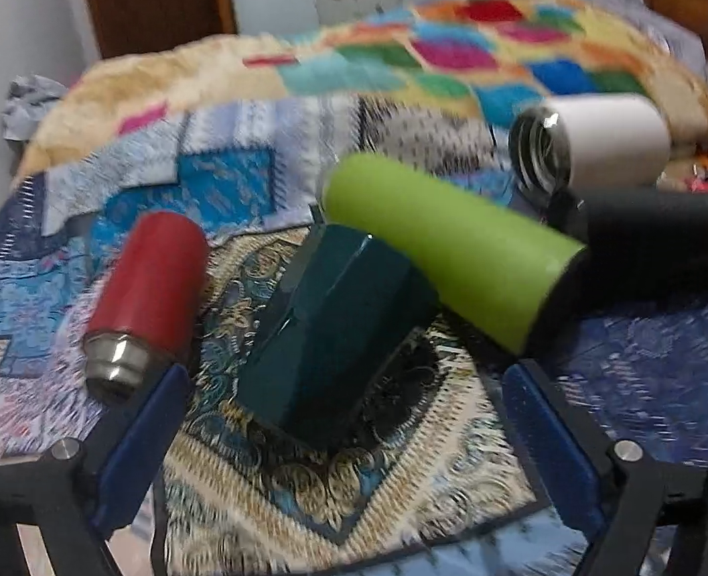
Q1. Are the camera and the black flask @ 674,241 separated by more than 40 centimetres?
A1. no

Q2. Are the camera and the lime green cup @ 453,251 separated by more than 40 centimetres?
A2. no

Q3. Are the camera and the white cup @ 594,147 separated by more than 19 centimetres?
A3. yes

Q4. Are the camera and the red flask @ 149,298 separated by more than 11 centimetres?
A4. yes

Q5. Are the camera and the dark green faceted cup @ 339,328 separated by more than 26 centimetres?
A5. no

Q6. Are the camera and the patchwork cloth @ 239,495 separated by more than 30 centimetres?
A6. no

